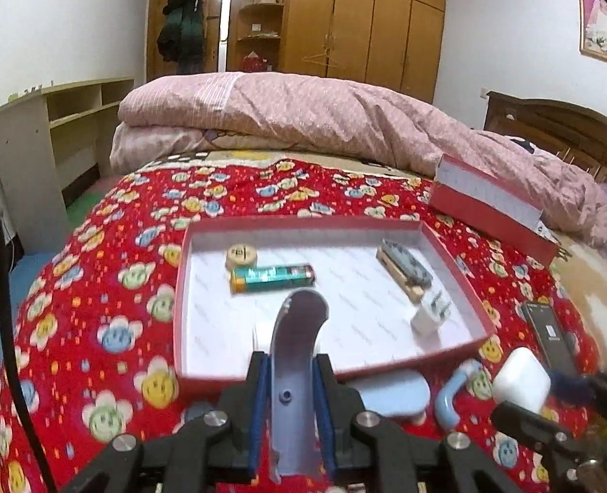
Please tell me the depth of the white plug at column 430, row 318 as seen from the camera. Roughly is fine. about 9 in
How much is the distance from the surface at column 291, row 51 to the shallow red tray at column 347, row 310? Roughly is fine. about 111 in
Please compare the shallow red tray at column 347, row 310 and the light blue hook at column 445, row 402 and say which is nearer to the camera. the light blue hook
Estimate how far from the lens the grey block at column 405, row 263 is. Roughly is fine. about 12 in
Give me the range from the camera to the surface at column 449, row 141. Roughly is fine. about 30 in
